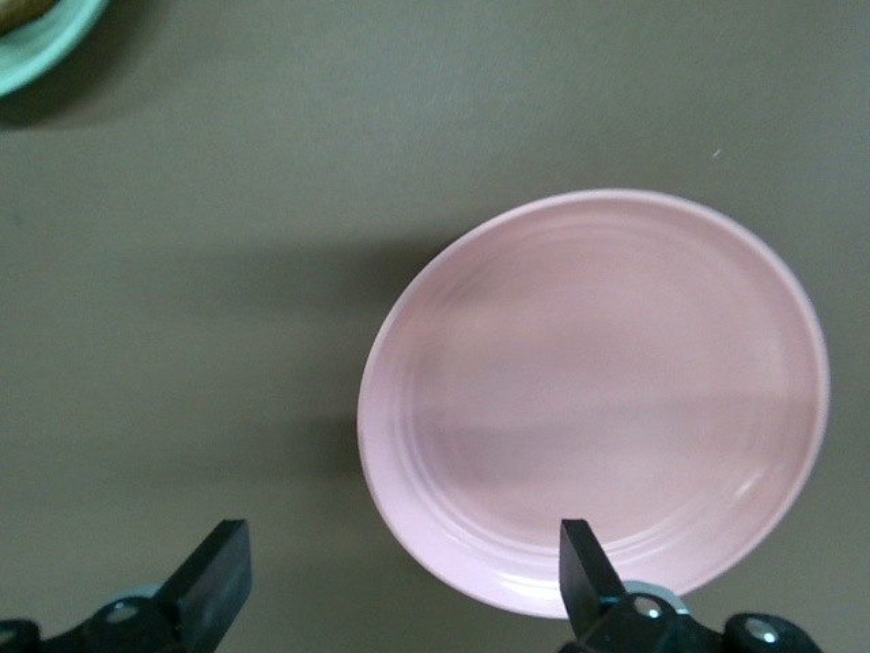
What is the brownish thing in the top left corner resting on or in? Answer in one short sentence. It is on or in a mint green dish.
Must the jaws be moved left so they line up with the pink dish @ (594, 402)? (Y/N) N
Along the viewing direction, how far away is the pink dish @ (594, 402) in centimetres? Roughly is fine. 24 cm
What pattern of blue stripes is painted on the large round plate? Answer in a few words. No blue stripes; it's plain pink.
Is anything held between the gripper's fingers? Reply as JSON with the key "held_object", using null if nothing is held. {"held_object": null}
